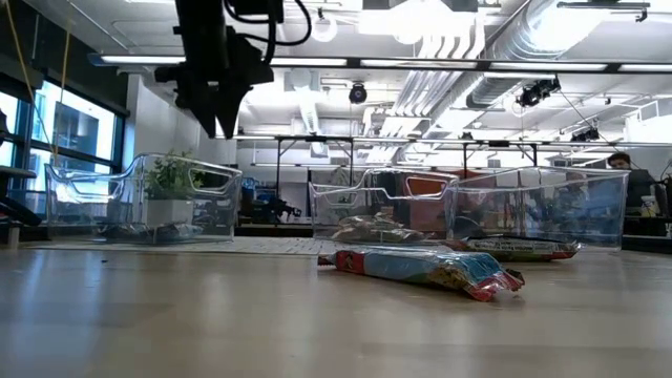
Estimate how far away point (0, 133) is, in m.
0.41
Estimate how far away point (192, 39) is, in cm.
42.1
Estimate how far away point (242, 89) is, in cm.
44.7
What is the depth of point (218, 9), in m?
0.42
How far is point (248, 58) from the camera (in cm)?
48.2
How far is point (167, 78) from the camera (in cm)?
47.0
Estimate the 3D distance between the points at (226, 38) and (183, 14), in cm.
5.4
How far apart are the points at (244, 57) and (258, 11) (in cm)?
6.6
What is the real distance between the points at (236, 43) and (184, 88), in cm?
9.3
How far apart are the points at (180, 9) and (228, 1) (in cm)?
5.8
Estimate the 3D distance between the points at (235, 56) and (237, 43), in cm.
1.7
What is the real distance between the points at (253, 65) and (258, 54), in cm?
10.5
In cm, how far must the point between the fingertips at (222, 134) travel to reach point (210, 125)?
2.2
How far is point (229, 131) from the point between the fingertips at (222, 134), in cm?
2.3
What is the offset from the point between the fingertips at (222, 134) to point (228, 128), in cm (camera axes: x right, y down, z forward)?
1.6, -0.5, -2.1
